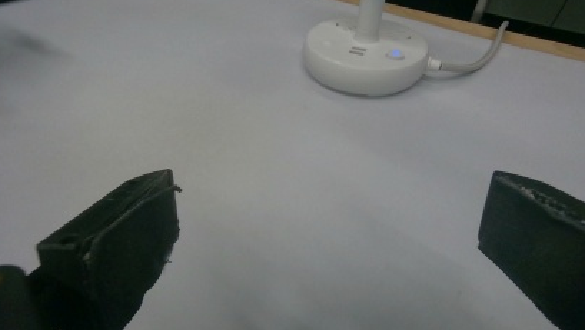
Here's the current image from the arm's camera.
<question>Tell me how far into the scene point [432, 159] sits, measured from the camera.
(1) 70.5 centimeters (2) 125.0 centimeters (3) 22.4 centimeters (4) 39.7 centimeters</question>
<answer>(3)</answer>
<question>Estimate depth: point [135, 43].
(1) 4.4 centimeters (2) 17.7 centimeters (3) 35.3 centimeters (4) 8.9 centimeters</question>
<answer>(3)</answer>
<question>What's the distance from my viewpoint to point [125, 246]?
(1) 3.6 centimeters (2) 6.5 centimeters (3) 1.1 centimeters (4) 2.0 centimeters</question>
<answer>(2)</answer>
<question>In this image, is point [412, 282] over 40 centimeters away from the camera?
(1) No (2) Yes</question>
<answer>(1)</answer>
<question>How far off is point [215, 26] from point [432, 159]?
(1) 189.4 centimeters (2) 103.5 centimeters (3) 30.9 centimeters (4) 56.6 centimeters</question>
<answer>(3)</answer>
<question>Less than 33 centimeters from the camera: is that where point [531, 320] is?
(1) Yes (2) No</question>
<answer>(1)</answer>
